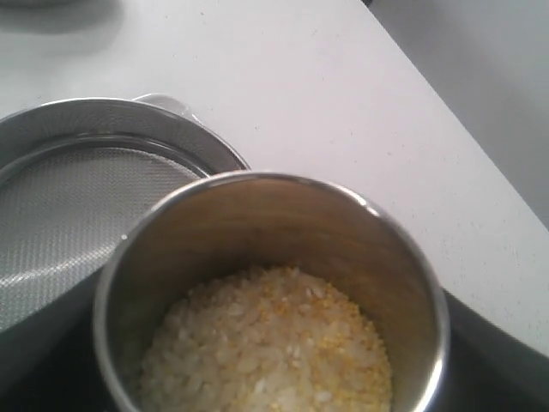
<question>Find the distance between the grains seen at 265,343 and the camera.</question>
<answer>11.0 centimetres</answer>
<question>What's the depth of the small steel cup seen at 274,223 in this frame?</question>
<answer>12.0 centimetres</answer>
<question>What's the range from the camera to the spot at pixel 493,360?</question>
<answer>7.6 centimetres</answer>
<question>Give the depth of the spot at pixel 187,21 relative to the camera.</question>
<answer>49.8 centimetres</answer>
<question>How far is the spot at pixel 187,21 away from the small steel cup seen at 274,223?</question>
<answer>44.2 centimetres</answer>
<question>What's the distance to the spot at pixel 432,348 from the camera position?</question>
<answer>9.3 centimetres</answer>
